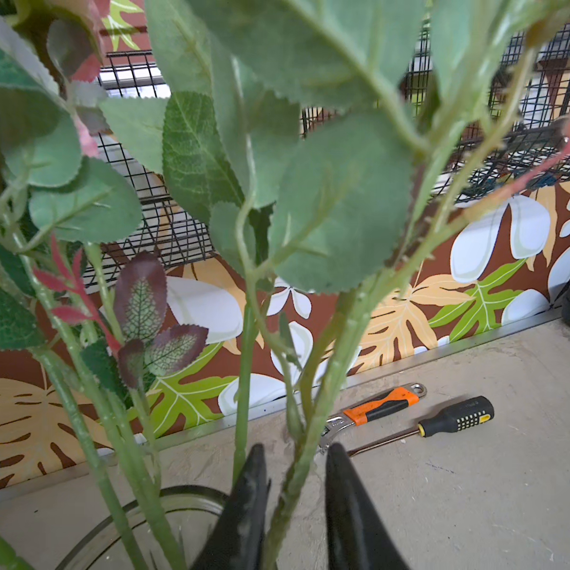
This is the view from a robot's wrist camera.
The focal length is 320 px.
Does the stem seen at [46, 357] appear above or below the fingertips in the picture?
above
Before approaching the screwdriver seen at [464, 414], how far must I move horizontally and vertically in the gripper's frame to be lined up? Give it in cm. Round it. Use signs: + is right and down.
(20, 22)
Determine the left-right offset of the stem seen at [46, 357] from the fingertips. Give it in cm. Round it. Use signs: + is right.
-10
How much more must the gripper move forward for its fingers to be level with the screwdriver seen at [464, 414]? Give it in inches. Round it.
8
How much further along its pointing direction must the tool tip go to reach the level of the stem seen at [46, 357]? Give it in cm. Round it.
4
